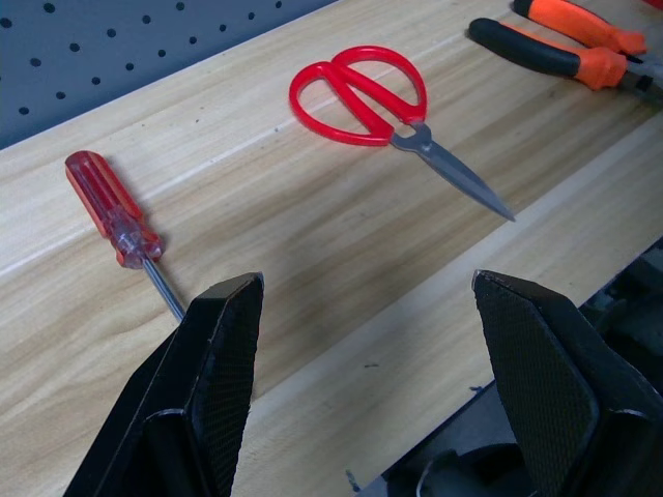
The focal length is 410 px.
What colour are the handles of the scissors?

Red

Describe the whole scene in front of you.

A light wooden surface runs diagonally across the view, with a screwdriver on the left, scissors near the top middle and orange and black pliers at the top right. A grey panel with rows of holes stands behind it in the top left corner. Your two black gripper fingers reach in from the bottom, with nothing held between them.

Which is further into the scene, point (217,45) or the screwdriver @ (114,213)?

point (217,45)

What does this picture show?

It shows a few hand tools lying on a wooden work surface, seen between the two dark fingers of a gripper.

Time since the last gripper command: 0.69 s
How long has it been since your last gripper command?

0.69 s

